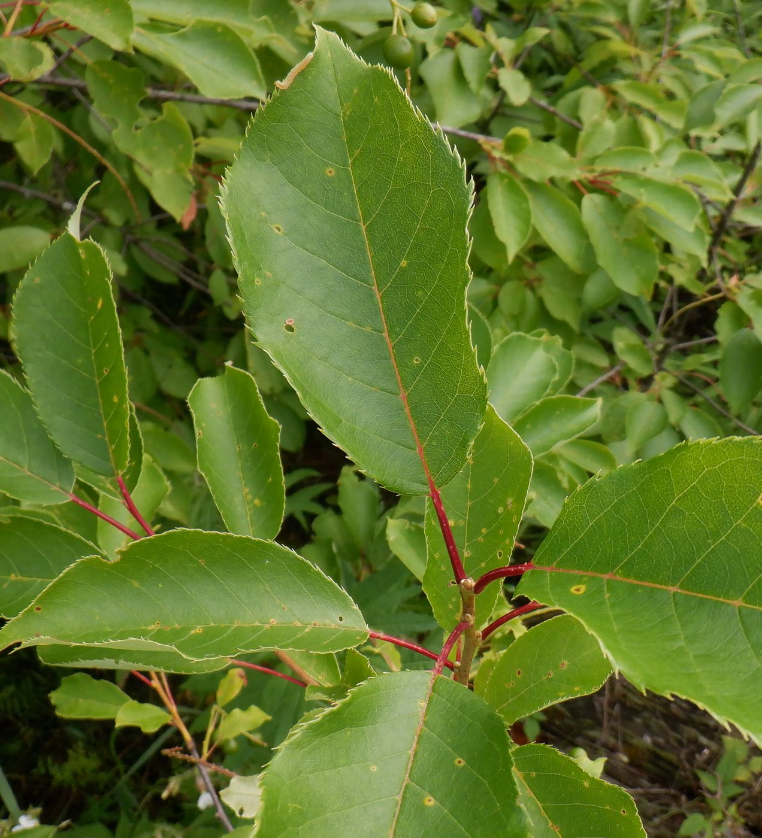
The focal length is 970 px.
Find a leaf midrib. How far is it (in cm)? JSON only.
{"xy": [378, 297], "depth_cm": 16.4}
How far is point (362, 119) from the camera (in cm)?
15.5
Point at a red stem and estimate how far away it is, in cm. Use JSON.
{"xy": [447, 534], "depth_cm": 17.4}
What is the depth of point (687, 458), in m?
0.150
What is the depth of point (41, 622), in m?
0.163
